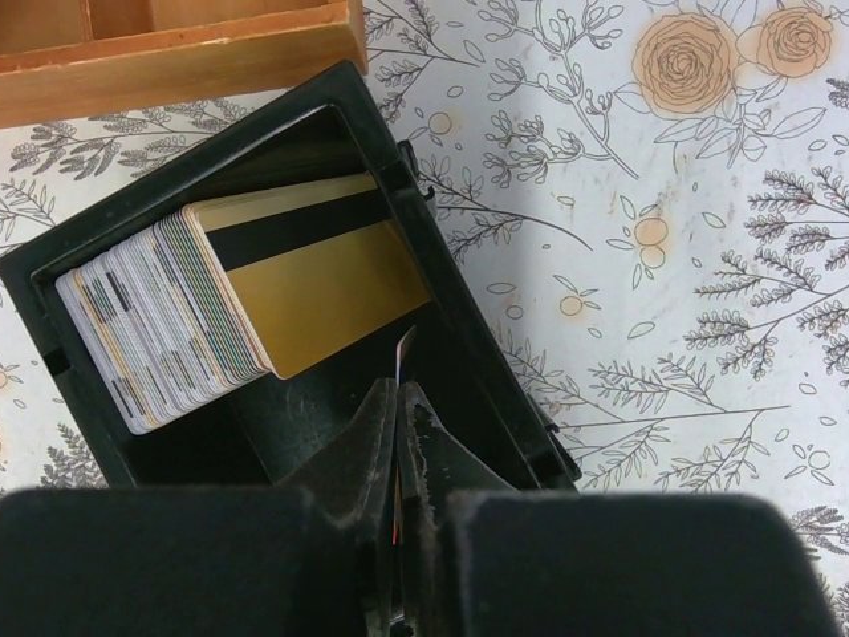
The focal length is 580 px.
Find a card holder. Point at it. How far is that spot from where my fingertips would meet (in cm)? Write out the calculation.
Where the fingertips would meet: at (397, 395), depth ≈ 14.9 cm
Card holder: at (315, 136), depth ≈ 16.5 cm
Ahead = object depth - fingertip depth = 16.5 - 14.9 = 1.6 cm
Right of the fingertips ≈ -2.4 cm
Down from the fingertips ≈ -7.3 cm
Total distance = sqrt(ahead^2 + right^2 + down^2) = sqrt(1.6^2 + (-2.4)^2 + (-7.3)^2) = 7.8 cm
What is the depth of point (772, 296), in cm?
22.4
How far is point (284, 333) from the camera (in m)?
0.17
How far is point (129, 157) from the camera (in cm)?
24.0
